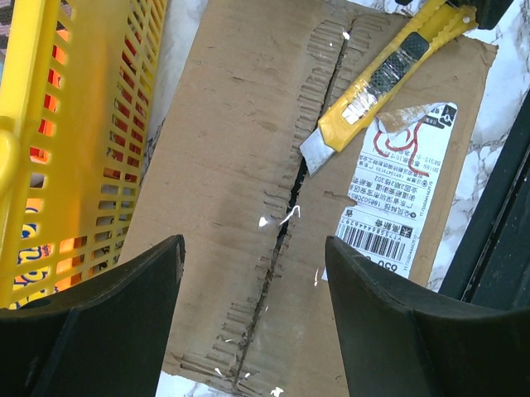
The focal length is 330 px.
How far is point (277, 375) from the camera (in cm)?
19.2
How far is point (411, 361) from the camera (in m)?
0.06
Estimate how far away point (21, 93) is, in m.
0.16
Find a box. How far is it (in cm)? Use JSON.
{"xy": [254, 332], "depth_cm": 19.3}
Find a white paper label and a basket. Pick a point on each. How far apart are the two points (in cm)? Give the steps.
White paper label: at (398, 169), depth ≈ 19.9 cm
Basket: at (81, 57), depth ≈ 22.5 cm
Offset in the image plane ≈ 22.6 cm
Depth offset = 22.5 - 19.9 = 2.6 cm
Distance = √(offset in the image plane² + depth offset²) = √(22.6² + 2.6²) = 22.7 cm
